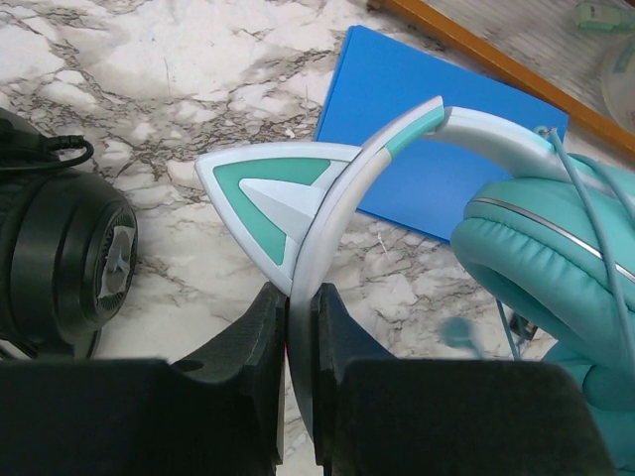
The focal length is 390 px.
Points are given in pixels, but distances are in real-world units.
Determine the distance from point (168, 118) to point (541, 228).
~0.271 m

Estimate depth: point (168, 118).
~0.296 m

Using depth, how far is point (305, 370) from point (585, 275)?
~0.091 m

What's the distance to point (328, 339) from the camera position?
~0.090 m

